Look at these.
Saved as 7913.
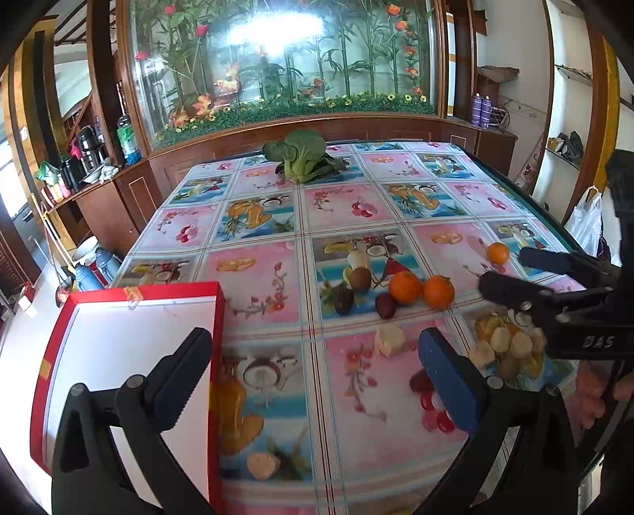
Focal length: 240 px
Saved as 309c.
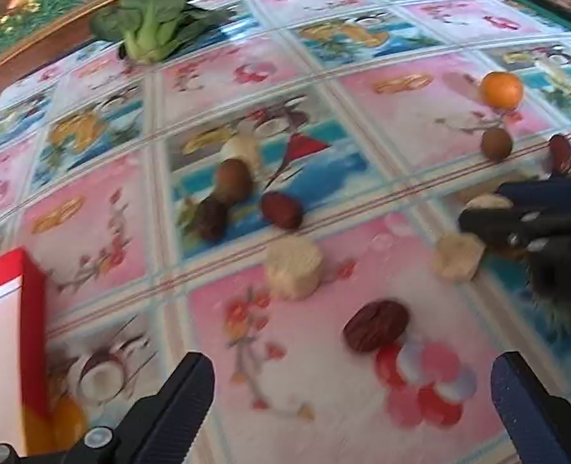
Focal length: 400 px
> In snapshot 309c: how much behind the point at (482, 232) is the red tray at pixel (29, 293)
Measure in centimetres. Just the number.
3.0
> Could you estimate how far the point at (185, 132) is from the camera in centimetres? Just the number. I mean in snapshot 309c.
29.6
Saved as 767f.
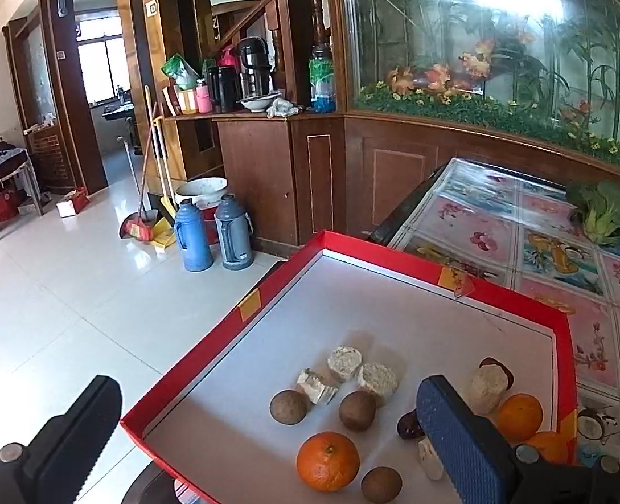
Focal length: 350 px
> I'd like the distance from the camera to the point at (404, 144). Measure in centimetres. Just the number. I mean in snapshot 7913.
57.5
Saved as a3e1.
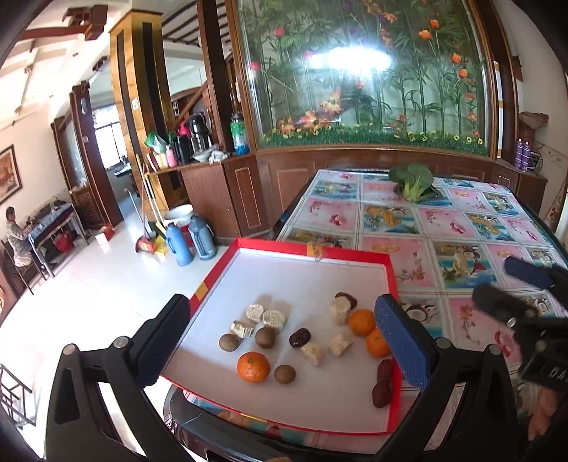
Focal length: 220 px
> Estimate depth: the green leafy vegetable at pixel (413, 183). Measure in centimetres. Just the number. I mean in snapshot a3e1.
47.6
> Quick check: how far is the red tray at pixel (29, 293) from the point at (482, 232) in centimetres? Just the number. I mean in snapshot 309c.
25.3
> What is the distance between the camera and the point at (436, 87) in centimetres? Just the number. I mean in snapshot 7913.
106.4
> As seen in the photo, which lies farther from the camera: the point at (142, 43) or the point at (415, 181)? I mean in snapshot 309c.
point at (142, 43)
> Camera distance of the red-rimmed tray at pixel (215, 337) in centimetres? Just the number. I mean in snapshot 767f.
23.5
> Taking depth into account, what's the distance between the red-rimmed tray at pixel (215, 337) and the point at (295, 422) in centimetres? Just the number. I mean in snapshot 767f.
8.3
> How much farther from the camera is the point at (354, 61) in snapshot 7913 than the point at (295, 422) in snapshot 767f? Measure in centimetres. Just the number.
80.5
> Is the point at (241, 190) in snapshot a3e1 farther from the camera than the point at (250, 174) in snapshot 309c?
Yes.
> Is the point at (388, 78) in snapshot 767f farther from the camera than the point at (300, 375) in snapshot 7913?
Yes.
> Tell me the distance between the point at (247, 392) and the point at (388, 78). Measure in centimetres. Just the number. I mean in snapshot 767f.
143.9
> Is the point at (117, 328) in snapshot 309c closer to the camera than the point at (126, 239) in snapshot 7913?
Yes.
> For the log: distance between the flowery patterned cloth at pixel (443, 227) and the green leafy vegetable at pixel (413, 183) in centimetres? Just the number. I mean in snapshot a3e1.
14.8
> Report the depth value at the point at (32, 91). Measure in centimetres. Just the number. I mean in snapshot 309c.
48.5
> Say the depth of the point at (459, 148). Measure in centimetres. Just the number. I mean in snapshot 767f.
125.5
